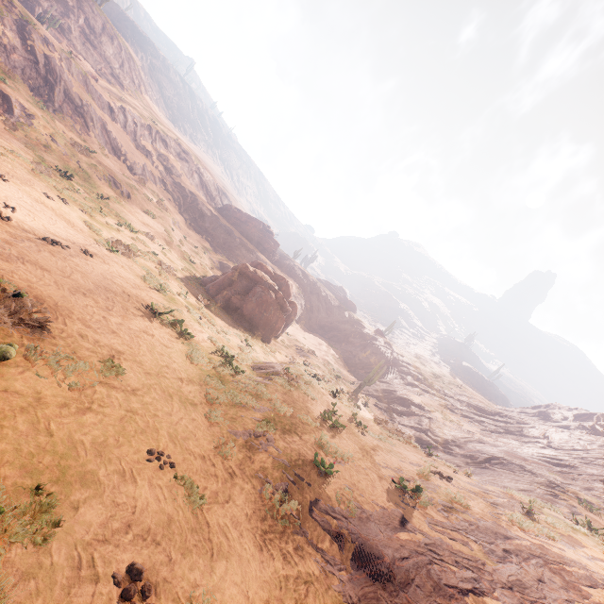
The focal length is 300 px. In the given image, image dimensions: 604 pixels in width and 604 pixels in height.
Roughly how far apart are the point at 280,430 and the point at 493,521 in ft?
21.7

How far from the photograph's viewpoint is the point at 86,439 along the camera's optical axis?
4.64m

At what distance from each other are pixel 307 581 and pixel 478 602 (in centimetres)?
343

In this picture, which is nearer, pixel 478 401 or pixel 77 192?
pixel 77 192

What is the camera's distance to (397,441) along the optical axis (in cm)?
1425

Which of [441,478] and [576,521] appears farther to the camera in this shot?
[576,521]

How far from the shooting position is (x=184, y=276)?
75.3ft

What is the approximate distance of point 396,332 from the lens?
2963 inches

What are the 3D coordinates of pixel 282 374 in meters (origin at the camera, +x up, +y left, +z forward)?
(-3.15, 0.84, 13.19)

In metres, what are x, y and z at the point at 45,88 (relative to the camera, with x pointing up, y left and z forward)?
(19.72, 23.64, 27.86)

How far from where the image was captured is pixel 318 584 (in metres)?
5.51

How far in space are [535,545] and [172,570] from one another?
9.26 metres

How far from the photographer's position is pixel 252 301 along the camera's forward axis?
23453mm

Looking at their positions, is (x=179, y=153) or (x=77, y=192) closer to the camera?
(x=77, y=192)

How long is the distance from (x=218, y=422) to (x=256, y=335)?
16752mm

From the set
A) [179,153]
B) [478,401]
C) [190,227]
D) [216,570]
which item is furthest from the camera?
[179,153]

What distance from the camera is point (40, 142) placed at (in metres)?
21.5

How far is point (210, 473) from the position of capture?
6152 millimetres

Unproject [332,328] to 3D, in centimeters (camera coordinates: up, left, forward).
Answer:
(-489, -558, 5494)

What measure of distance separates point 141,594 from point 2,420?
279cm

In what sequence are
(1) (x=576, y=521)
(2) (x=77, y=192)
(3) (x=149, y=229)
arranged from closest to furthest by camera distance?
1. (1) (x=576, y=521)
2. (2) (x=77, y=192)
3. (3) (x=149, y=229)

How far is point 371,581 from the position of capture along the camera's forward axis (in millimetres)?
5926

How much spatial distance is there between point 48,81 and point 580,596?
4573 cm
